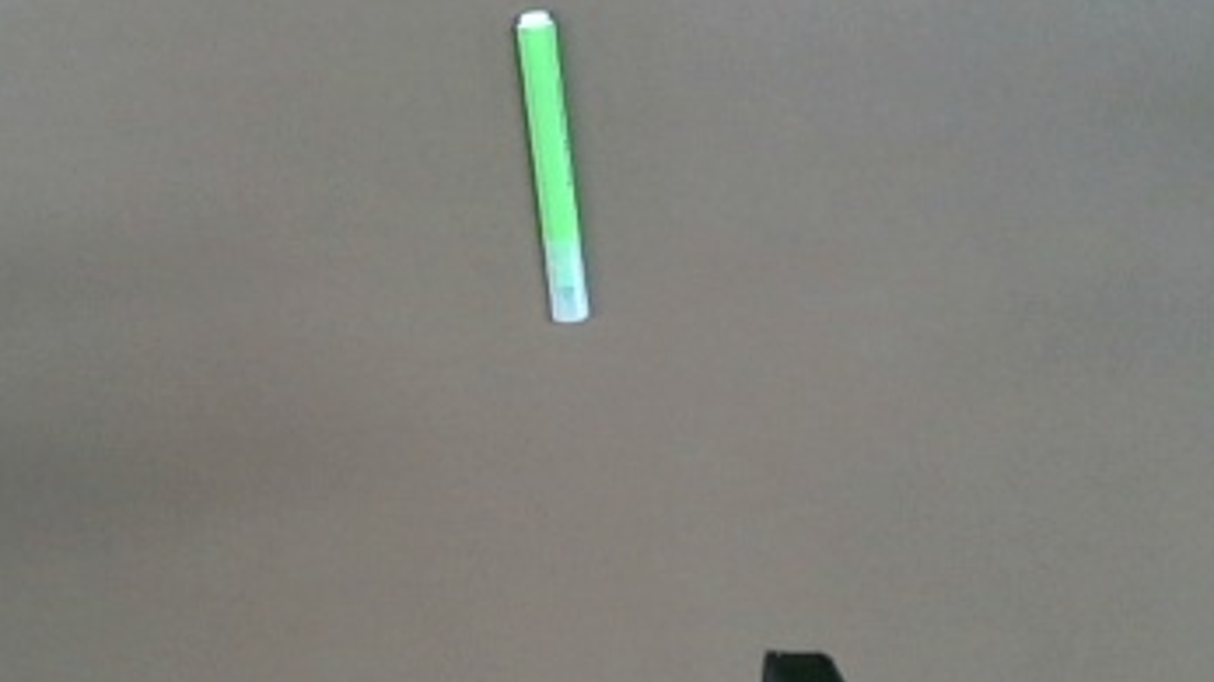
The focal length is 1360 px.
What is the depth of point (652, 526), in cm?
60.4
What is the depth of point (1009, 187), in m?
0.585
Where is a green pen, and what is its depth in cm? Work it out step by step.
Position in the image: (547, 166)
Edges: (534, 11), (570, 320)
Size in pixels = sqrt((570 - 534)^2 + (320 - 11)^2) = 311 px
True size ≈ 13.4 cm
Depth = focal length * true size / size in pixels = 1360 * 13.4 / 311 = 58.6 cm
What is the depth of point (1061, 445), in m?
0.600
